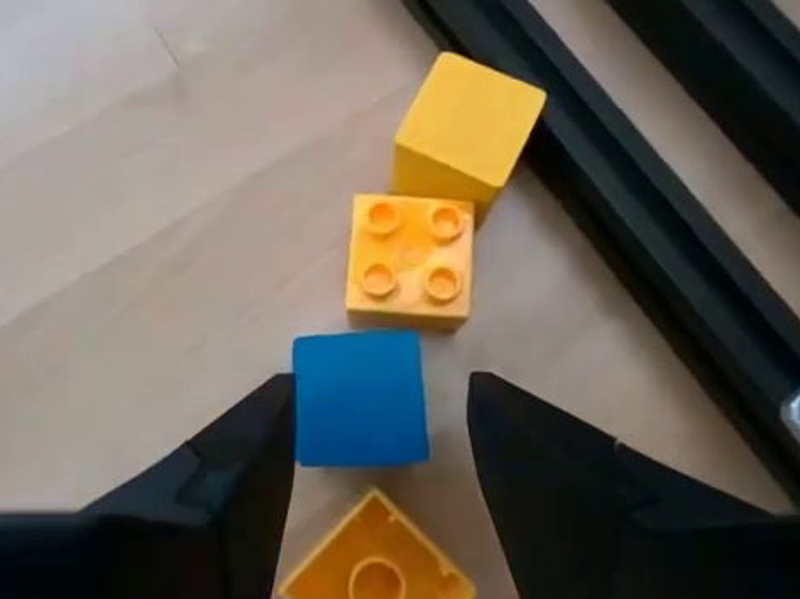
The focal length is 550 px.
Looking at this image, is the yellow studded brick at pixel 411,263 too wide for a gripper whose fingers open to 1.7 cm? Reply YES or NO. YES
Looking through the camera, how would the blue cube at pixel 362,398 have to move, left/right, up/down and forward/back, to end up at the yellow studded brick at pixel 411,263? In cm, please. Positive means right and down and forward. +1.3, -3.3, +1.4
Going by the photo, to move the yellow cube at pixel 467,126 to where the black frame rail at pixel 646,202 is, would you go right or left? right
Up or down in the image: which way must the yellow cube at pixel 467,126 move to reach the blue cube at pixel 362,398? down
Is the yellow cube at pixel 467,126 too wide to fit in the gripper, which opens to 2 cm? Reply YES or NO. YES
